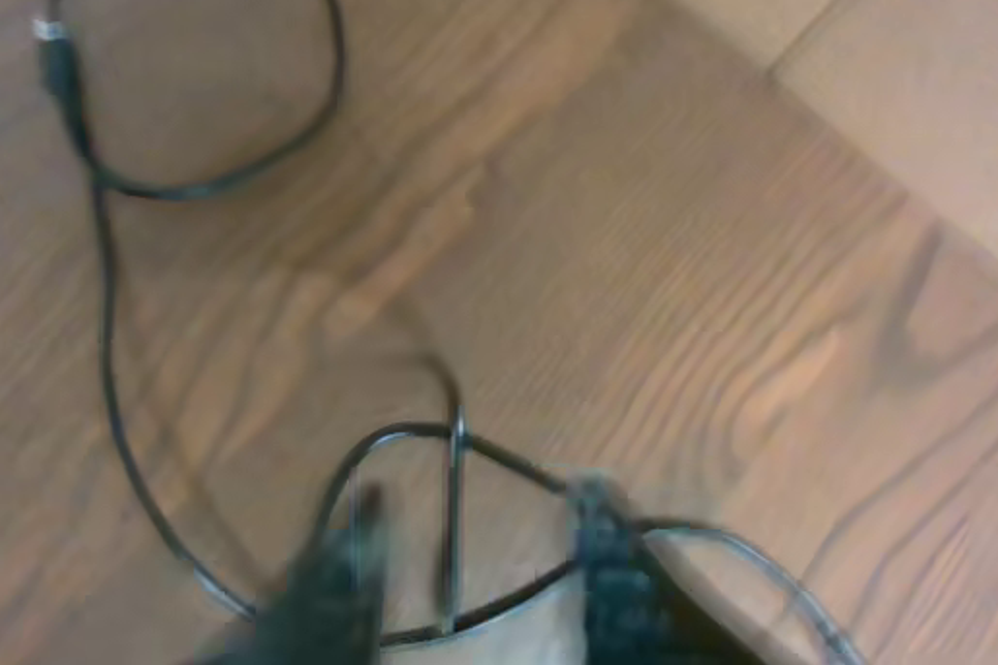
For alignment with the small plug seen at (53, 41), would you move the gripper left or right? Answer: left
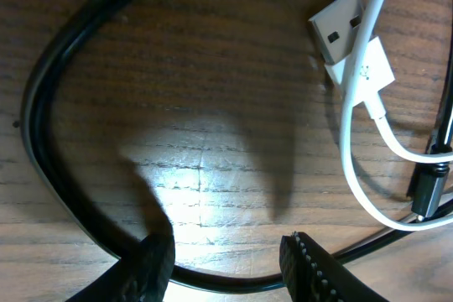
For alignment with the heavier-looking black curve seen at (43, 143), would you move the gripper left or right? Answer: left
